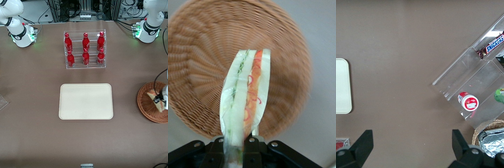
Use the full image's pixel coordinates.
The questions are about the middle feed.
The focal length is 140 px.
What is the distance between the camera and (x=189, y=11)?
0.237 m

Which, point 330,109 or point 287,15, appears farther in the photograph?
point 330,109

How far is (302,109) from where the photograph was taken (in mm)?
301

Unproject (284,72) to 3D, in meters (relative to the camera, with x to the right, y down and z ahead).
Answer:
(0.065, -0.023, 0.271)

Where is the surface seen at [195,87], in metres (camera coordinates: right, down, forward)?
(-0.131, 0.008, 0.315)

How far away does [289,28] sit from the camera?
22.1cm

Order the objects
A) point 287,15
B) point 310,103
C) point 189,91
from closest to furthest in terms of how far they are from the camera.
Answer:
1. point 287,15
2. point 310,103
3. point 189,91

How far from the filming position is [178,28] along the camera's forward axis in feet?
0.830

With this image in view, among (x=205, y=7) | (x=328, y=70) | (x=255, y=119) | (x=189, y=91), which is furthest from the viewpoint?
(x=189, y=91)

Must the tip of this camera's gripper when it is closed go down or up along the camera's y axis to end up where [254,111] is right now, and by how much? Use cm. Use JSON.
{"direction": "up", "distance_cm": 2.9}

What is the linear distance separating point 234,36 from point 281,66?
11.3cm

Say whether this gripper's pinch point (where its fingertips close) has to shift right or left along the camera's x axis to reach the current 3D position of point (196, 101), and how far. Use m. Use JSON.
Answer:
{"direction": "left", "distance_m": 0.119}

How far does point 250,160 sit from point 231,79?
82 millimetres

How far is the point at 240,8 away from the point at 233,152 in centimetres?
23.0

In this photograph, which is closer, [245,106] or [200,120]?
[245,106]

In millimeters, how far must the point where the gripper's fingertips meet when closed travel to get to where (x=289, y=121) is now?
125

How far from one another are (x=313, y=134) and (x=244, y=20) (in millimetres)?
288

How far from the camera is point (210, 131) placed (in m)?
0.300

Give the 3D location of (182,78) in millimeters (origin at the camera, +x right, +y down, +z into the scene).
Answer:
(-157, -11, 304)

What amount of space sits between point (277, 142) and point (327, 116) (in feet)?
0.772

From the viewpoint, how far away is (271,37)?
26.0cm

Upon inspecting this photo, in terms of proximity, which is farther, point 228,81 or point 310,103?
point 310,103

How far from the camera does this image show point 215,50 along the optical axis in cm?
29.0

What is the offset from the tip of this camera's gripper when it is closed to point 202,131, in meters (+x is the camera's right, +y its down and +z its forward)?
(-0.095, 0.050, 0.130)

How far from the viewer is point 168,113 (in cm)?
36.7

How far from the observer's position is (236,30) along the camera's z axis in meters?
0.272

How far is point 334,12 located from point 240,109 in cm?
25.0
